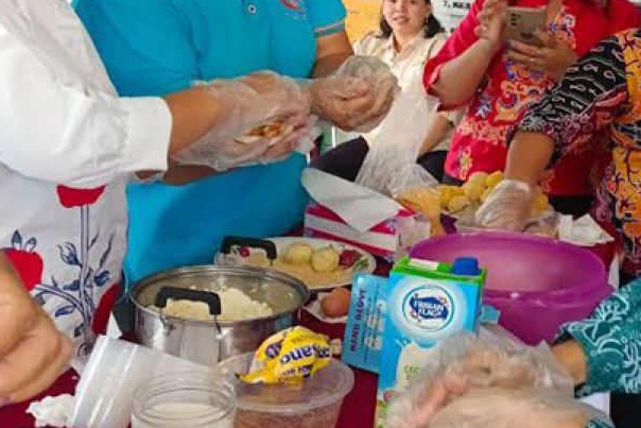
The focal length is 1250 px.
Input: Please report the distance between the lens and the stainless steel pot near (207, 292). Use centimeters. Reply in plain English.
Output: From the viewpoint of this photo, the stainless steel pot near (207, 292) is 141cm away.
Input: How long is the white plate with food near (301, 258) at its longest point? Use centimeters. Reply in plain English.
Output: The true length of the white plate with food near (301, 258), not its pixel size, is 22cm.
